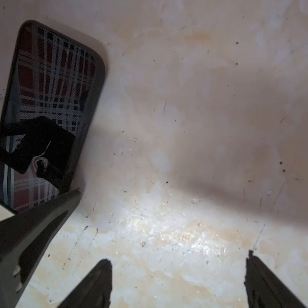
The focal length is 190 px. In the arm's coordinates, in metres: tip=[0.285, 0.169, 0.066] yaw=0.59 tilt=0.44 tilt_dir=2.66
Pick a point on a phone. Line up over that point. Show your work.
Phone: at (47, 117)
Spot straight below the gripper: (191, 228)
Error right in the picture: about -0.119 m
Error up in the picture: about 0.082 m
Picture right, in the arm's axes = (cos(yaw), sin(yaw)) = (cos(0.59), sin(0.59)) = (0.831, 0.556)
Picture up, in the arm's axes = (-sin(yaw), cos(yaw)) = (-0.556, 0.831)
Move = error right * picture right + error up * picture up = -0.119 * (0.831, 0.556) + 0.082 * (-0.556, 0.831) = (-0.144, 0.002) m
New position = tip + move = (0.285, 0.169) + (-0.144, 0.002) = (0.141, 0.171) m
Distance to move = sqrt((-0.144)^2 + 0.002^2) = 0.144 m
Lined up before moving (within 0.02 m)? 0.144 >= 0.02, so no
